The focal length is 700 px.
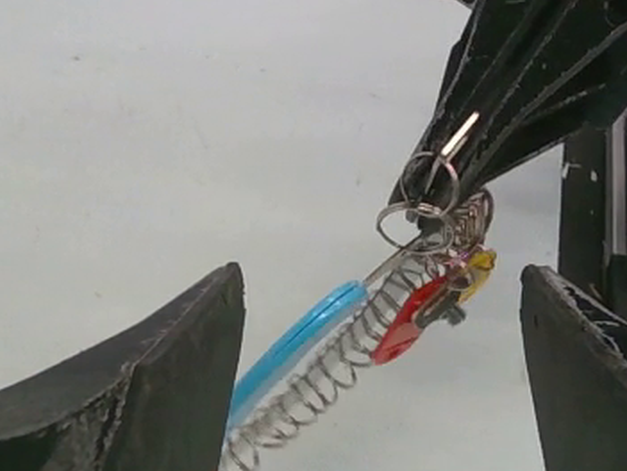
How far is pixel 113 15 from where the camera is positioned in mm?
729

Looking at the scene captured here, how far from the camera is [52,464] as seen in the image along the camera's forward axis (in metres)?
0.070

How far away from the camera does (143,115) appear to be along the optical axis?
63.2 centimetres

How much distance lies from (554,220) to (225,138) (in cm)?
28.3

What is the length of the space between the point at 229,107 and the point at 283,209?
5.19 inches

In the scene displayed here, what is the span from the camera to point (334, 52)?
0.669 meters

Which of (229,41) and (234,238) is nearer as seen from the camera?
(234,238)

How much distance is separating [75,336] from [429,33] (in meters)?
0.428

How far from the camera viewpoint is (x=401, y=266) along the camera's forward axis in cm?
20.9

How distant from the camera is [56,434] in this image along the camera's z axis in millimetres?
71

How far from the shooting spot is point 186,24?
71.1cm

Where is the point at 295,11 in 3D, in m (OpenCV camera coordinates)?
(-0.018, -0.231, 0.714)

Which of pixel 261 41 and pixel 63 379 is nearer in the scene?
pixel 63 379

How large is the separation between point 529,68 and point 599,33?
20 mm

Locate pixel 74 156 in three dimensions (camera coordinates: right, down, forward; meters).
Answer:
(-0.200, -0.068, 0.607)

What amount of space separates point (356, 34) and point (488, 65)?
52.3cm

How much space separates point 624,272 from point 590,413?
42.8 centimetres

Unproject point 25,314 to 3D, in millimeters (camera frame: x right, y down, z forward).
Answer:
(-200, 55, 514)

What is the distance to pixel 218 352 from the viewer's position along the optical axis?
5.16 inches

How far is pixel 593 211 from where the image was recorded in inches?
21.10

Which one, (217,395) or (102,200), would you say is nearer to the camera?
(217,395)

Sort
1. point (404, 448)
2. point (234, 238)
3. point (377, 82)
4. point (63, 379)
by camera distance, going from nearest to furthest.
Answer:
point (63, 379), point (404, 448), point (234, 238), point (377, 82)

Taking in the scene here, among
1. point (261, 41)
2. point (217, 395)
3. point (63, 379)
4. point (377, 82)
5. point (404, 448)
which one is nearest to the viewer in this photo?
point (63, 379)
